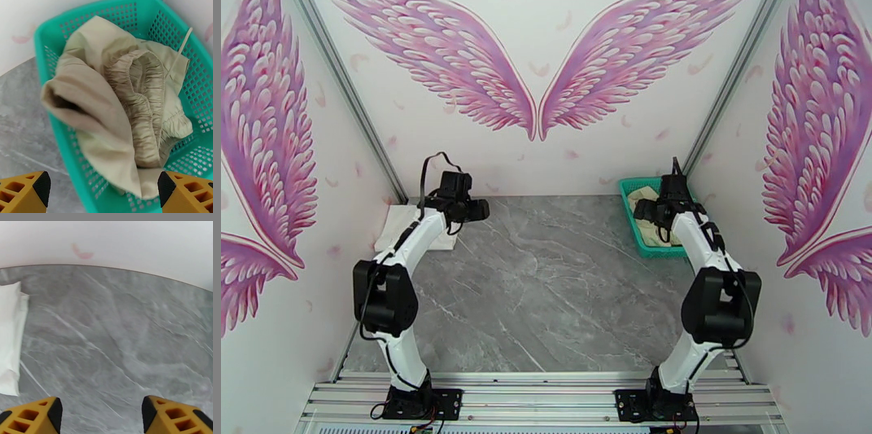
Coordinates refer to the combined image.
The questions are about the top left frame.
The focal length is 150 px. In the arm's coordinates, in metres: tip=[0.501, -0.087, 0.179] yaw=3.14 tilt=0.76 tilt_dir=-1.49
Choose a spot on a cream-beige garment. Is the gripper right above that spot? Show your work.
Cream-beige garment: pixel (117, 105)
Spot straight below the gripper: (110, 168)
Offset right in the picture ~ 0.009 m
Offset up in the picture ~ 0.073 m
Picture right, in the arm's axes = (cos(yaw), sin(yaw)) = (cos(3.14), sin(3.14)) = (-1.000, 0.002)
Picture up, in the arm's axes = (-sin(yaw), cos(yaw)) = (-0.002, -1.000)
Move = offset right * picture right + offset up * picture up = 0.009 * (-1.000, 0.002) + 0.073 * (-0.002, -1.000) = (-0.009, -0.073) m
Goal = tip + move = (0.501, -0.087) + (-0.009, -0.073) = (0.492, -0.160) m
Length of the move = sqrt((-0.009)**2 + (-0.073)**2) = 0.074 m
Lined up (within 0.02 m)? 0.074 >= 0.02, so no
